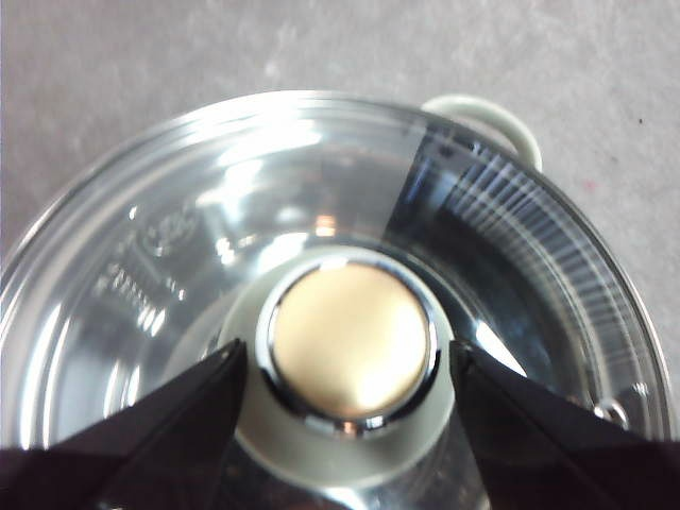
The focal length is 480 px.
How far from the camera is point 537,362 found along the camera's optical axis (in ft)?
0.739

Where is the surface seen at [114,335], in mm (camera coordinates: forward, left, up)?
(203, 98, -33)

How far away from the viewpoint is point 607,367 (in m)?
0.195

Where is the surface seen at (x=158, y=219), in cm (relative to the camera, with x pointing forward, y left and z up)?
(20.4, 8.0, 1.5)

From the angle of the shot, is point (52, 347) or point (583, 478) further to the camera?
point (52, 347)

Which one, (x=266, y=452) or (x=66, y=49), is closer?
(x=266, y=452)

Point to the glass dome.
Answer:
(214,244)

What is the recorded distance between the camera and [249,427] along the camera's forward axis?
0.129 m

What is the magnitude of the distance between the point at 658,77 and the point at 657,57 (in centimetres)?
2.3

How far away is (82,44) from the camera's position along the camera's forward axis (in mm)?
382

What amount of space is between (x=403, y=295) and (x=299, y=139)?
0.118 m

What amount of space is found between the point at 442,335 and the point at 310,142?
0.400 ft

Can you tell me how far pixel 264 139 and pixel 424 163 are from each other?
75 mm

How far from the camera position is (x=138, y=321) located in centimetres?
21.7

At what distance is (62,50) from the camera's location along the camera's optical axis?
14.89 inches

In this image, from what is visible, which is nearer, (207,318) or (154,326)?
(154,326)

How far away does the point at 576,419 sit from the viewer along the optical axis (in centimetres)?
8.6

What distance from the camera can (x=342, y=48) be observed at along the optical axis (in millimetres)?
410
